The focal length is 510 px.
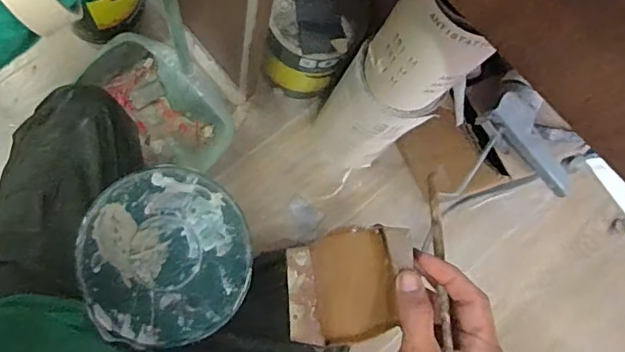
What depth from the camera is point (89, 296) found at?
472mm

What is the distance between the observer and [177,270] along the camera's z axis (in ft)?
1.628

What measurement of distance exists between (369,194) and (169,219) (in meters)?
0.505

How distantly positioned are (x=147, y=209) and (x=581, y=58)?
0.381 metres

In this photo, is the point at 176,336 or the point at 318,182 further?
the point at 318,182

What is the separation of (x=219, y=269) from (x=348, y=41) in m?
0.439

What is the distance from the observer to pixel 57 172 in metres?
0.624

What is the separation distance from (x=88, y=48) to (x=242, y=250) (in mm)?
652

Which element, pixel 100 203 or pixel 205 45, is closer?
pixel 100 203

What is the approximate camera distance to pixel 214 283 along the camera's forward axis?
0.501 meters

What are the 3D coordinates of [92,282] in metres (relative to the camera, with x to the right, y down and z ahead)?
(-0.213, 0.103, 0.476)

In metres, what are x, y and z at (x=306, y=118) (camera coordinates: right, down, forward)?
(-0.016, -0.107, 0.954)

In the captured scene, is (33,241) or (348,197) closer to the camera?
(33,241)

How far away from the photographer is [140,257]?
492 mm

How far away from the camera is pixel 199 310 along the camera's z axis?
1.619ft

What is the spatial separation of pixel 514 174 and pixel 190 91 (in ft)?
1.703

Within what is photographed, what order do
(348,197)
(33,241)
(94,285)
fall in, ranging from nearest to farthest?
(94,285) → (33,241) → (348,197)

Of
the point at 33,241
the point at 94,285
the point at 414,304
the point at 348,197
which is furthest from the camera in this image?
the point at 348,197

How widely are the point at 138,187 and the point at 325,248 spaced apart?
0.210m

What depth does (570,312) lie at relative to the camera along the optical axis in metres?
0.988

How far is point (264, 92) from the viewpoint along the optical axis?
0.941 metres

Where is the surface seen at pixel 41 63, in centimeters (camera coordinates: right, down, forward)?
(-51.4, -21.2, 89.4)

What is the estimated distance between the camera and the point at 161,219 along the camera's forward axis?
1.650 ft
